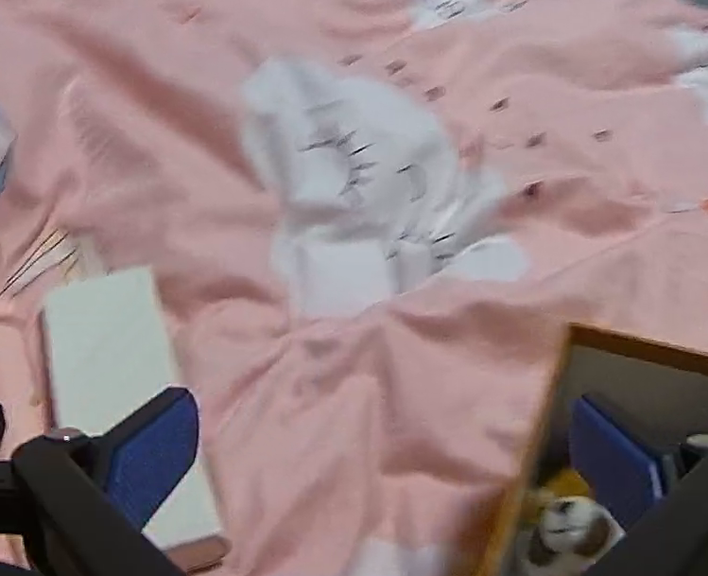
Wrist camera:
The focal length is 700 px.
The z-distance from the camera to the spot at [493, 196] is 17.5 inches.
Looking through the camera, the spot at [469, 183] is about 18.3 inches away.
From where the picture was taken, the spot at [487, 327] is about 15.3 inches away.
